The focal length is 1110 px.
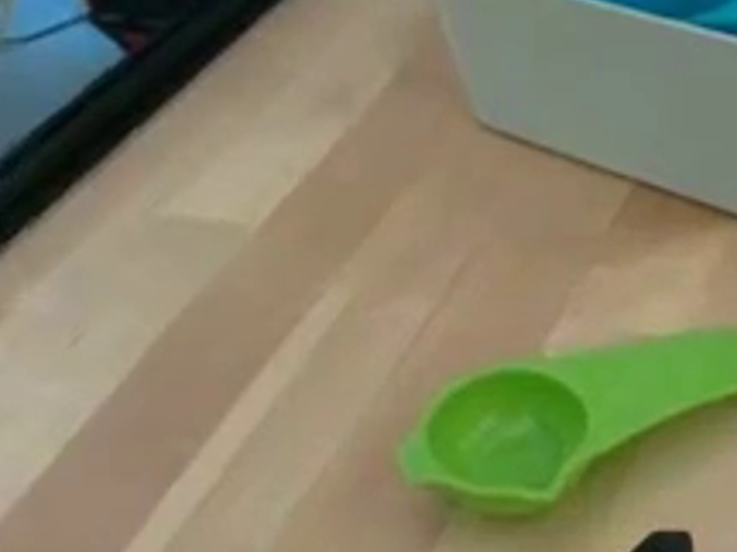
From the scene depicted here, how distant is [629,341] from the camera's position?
1.256 feet

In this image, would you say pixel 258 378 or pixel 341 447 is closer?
pixel 341 447

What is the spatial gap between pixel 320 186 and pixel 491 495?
21.0cm

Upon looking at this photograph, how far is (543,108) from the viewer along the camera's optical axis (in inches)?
18.28

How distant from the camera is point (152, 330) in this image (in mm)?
446

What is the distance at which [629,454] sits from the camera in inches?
13.51

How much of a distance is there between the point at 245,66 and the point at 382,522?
306mm

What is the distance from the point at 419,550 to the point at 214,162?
24.6 centimetres

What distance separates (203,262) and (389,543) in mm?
171

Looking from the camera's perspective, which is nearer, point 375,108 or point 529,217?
point 529,217

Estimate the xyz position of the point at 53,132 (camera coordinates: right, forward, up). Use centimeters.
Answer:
(-13.1, 54.3, 6.1)

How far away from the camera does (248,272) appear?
1.515ft

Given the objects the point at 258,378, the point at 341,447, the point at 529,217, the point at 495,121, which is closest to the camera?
the point at 341,447

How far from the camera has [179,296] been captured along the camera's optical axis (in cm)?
46.0

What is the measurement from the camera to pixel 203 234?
489 mm

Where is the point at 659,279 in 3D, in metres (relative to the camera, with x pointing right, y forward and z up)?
(0.107, 0.403, 0.000)

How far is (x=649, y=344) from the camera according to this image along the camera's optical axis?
1.165 feet

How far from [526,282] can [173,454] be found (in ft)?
0.448

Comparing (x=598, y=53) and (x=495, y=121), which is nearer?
(x=598, y=53)

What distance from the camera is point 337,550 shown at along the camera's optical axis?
1.130ft

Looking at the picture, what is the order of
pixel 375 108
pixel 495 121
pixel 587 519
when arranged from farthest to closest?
1. pixel 375 108
2. pixel 495 121
3. pixel 587 519

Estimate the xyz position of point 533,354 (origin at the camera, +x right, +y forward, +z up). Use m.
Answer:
(0.057, 0.389, -0.027)

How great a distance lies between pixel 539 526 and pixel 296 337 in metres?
0.132
